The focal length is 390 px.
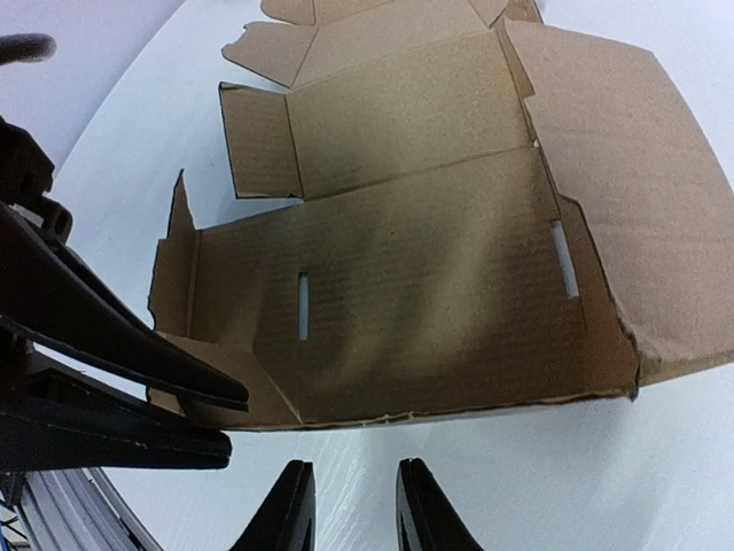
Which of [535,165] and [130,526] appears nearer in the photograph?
[535,165]

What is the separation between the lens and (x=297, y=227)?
0.170 metres

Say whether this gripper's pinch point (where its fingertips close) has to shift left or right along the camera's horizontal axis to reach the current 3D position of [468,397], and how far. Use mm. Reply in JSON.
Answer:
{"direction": "right", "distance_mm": 36}

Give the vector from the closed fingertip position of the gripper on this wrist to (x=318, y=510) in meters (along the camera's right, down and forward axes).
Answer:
(-0.015, 0.037, 0.039)

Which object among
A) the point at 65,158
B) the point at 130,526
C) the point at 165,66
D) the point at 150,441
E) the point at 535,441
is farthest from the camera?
the point at 65,158

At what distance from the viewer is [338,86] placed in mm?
166

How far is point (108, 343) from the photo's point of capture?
0.071 meters

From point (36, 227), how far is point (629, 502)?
19.3 cm

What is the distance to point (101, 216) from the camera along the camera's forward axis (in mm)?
280

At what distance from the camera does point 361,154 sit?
164 millimetres

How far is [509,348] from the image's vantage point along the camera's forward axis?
12.0 cm

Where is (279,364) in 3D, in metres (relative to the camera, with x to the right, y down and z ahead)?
(-0.031, 0.034, 0.150)

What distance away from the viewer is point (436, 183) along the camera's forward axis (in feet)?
0.492

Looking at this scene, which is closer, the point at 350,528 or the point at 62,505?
the point at 350,528

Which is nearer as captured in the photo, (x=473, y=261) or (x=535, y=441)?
(x=535, y=441)

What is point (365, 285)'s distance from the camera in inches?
5.82

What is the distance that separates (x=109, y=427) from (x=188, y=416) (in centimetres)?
2.7

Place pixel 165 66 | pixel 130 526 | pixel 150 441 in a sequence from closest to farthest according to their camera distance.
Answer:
pixel 150 441 < pixel 130 526 < pixel 165 66

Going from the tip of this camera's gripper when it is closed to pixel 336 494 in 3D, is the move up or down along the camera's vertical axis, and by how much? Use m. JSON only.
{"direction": "down", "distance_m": 0.029}

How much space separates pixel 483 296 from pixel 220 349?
10.1 centimetres

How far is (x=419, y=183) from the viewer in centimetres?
15.3

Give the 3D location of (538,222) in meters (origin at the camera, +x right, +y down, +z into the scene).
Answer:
(0.063, -0.019, 0.129)

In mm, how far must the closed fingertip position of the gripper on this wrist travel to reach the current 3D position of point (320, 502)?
55

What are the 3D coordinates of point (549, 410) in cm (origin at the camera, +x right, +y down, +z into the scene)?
(6.3, 4.4, 11.5)

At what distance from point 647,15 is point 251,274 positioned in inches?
10.02

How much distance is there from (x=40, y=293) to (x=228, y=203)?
0.157 m

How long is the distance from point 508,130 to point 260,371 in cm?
13.7
